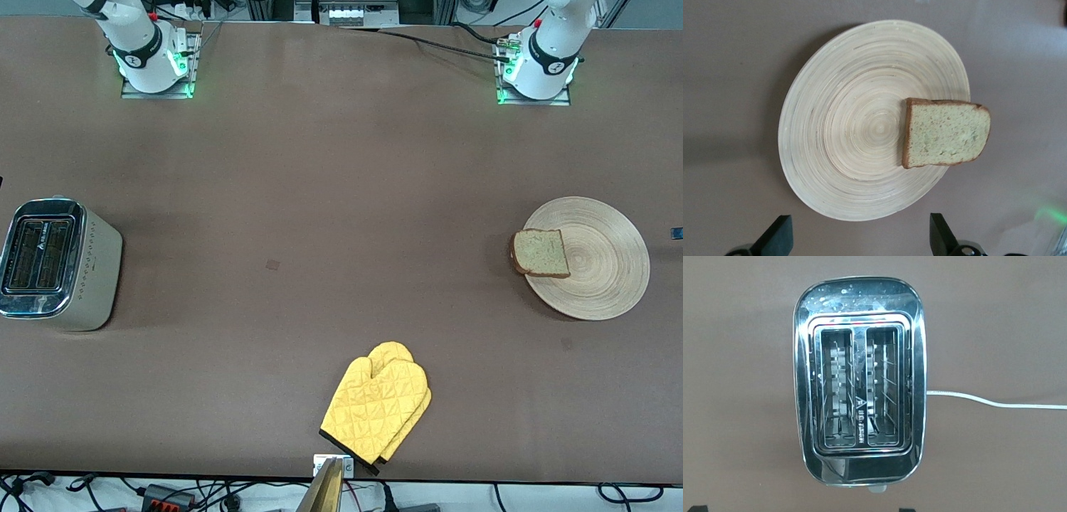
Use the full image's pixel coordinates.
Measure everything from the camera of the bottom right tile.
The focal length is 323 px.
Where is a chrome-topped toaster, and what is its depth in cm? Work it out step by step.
Location: (858, 393)
Edges: (857, 276), (862, 485)
Apparent size = √((862 − 857)² + (485 − 276)²) = 209 px
Actual size ≈ 24.8 cm
Depth = focal length × actual size / apparent size = 323 × 24.8 / 209 = 38.3 cm
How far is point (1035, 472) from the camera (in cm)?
58.0
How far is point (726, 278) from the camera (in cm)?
53.4
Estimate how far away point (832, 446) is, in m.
0.393
